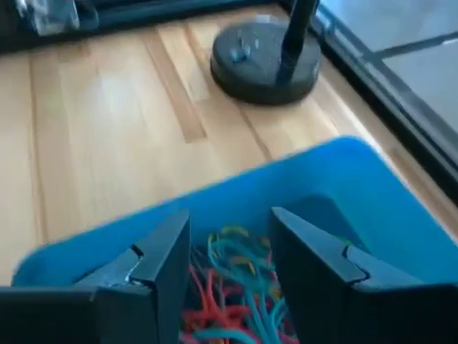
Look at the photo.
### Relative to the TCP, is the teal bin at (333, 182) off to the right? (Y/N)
Y

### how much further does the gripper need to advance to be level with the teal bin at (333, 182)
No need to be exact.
6 in

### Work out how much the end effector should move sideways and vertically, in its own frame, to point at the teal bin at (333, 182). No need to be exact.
4 in right, then 2 in down

